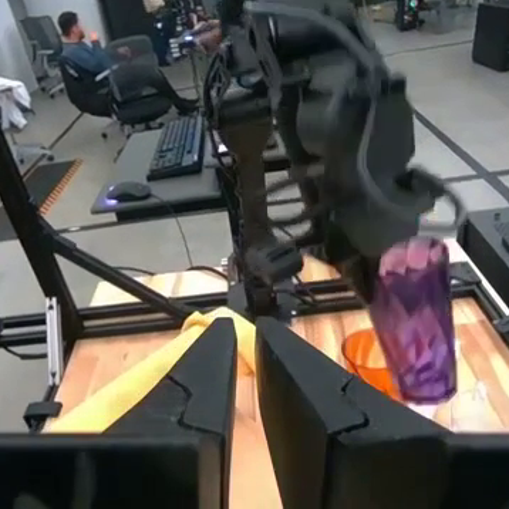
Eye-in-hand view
Question: How far is the dark translucent purple plastic cup seen at [411, 302] displaced sideways from the gripper fingers in centimetres?
Answer: right: 17.4

Question: What's the approach-axis offset to the dark translucent purple plastic cup seen at [411, 302] from the fingertips in centimetres?
Answer: 27.6

